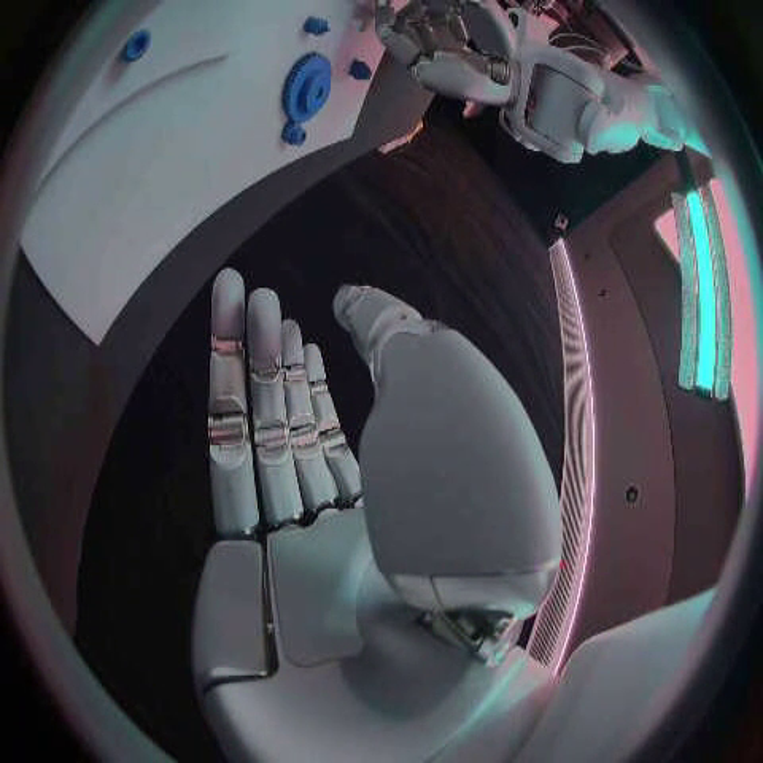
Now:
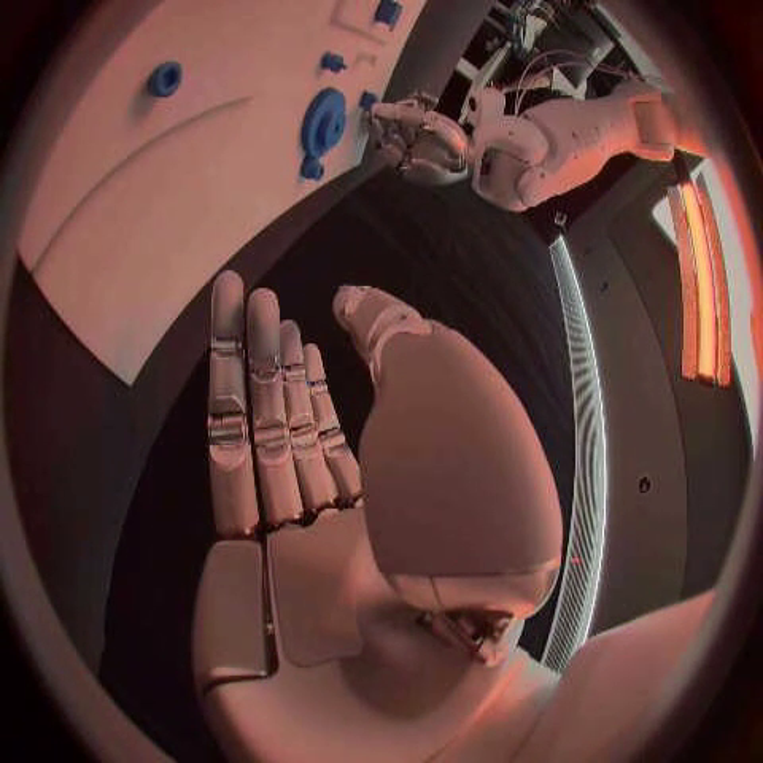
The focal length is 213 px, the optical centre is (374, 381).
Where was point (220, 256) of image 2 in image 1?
[193, 215]
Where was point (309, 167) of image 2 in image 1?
[291, 132]
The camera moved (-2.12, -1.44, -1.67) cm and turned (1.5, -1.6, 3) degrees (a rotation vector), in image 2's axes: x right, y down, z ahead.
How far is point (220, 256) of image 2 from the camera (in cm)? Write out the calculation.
Same point in image 1: (193, 215)
Lens distortion: too large to triangulate
Depth by eye ≈ 14.5 cm
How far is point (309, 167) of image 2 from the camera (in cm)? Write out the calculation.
Same point in image 1: (291, 132)
Lens distortion: too large to triangulate
Depth by eye ≈ 17.6 cm
